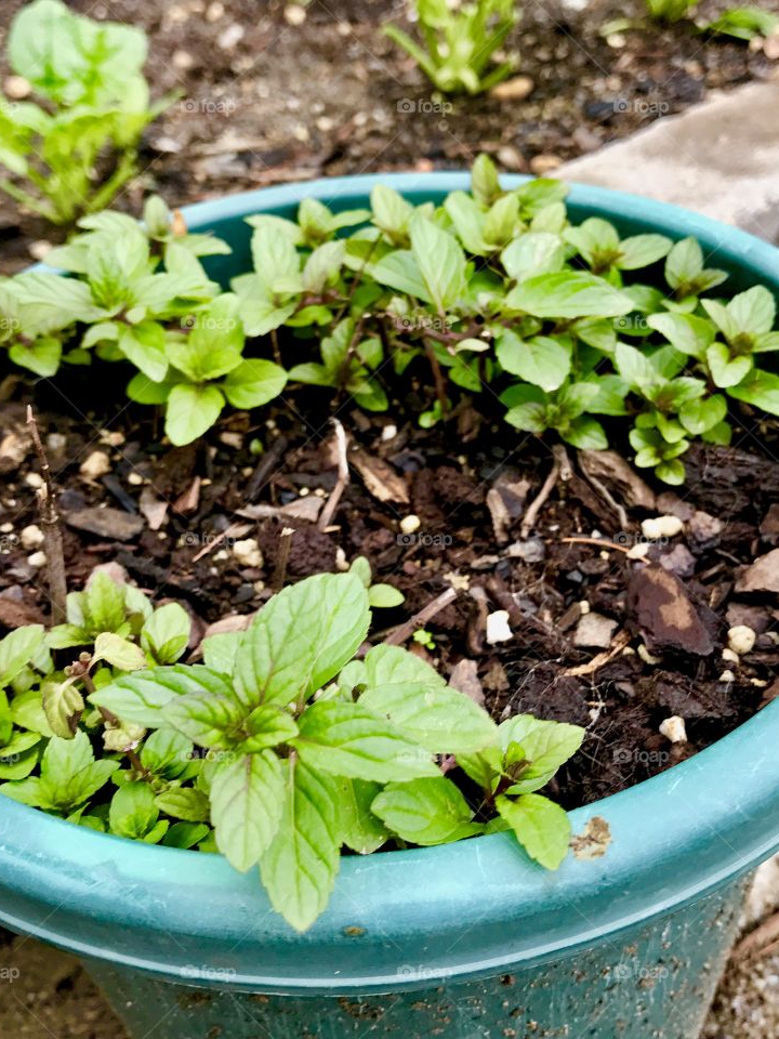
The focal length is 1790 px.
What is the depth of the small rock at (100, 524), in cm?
59.3
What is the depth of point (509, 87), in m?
0.97
